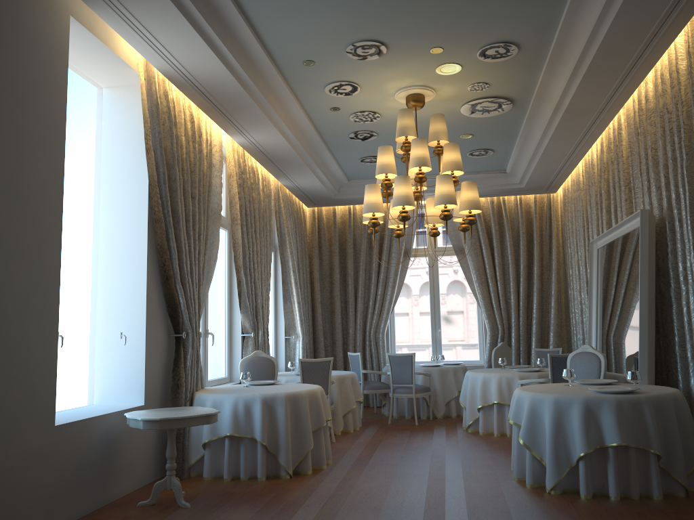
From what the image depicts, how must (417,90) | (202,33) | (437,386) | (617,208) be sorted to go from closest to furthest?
1. (202,33)
2. (417,90)
3. (617,208)
4. (437,386)

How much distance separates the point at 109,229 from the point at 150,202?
0.50 meters

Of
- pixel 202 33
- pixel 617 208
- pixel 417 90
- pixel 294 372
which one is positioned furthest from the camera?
pixel 294 372

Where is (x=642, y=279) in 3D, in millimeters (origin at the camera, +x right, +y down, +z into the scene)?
(3019, 198, 6148)

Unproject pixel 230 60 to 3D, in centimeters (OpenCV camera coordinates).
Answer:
(-115, -197, 594)

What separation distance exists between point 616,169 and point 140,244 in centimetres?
602

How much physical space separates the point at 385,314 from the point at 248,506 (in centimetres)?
707

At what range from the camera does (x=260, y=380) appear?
7.34 meters

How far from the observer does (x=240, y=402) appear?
6.01m

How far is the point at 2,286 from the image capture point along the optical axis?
405cm

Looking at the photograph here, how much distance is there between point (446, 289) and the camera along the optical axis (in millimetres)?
18628

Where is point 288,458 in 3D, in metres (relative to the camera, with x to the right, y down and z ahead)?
(-0.58, 1.97, 5.97)

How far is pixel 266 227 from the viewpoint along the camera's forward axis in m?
9.58

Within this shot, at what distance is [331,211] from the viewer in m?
12.5

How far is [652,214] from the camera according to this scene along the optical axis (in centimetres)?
624

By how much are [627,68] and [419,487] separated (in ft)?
15.3

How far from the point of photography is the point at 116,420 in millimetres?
5370

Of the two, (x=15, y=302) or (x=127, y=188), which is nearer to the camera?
(x=15, y=302)

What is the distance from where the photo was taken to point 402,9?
5452 millimetres

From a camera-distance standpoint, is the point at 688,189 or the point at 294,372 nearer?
the point at 688,189

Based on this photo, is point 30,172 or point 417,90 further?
point 417,90

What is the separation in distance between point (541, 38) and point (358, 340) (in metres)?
7.15

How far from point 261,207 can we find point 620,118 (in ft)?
17.3
